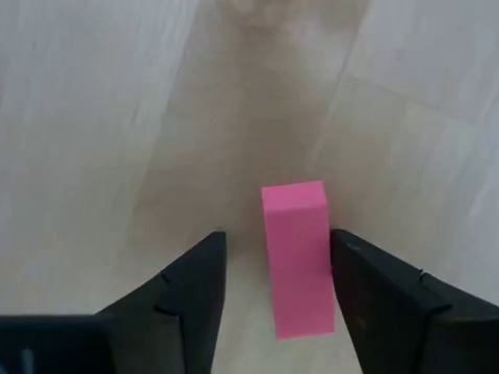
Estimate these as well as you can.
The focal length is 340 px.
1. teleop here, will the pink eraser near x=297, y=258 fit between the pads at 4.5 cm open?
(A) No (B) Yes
(B) Yes
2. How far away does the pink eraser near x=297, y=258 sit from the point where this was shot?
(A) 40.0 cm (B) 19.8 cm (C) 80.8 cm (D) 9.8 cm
(D) 9.8 cm
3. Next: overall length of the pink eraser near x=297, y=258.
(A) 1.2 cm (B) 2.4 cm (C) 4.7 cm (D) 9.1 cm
(C) 4.7 cm
